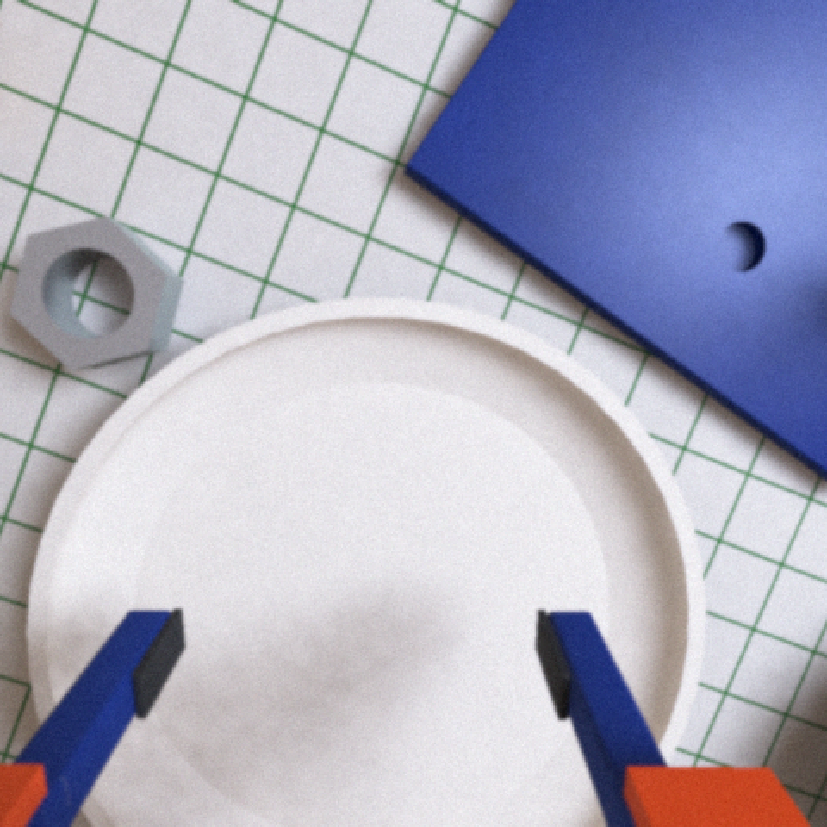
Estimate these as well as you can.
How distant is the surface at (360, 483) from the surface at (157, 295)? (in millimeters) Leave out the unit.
69
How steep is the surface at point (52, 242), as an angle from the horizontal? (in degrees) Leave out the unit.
0
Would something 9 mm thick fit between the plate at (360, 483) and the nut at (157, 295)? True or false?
false
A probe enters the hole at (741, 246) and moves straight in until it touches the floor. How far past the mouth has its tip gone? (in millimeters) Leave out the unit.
5
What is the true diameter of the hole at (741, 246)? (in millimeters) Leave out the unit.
13
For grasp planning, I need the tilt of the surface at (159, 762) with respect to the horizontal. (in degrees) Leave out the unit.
19
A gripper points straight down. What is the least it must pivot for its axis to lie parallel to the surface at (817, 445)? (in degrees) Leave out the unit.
90
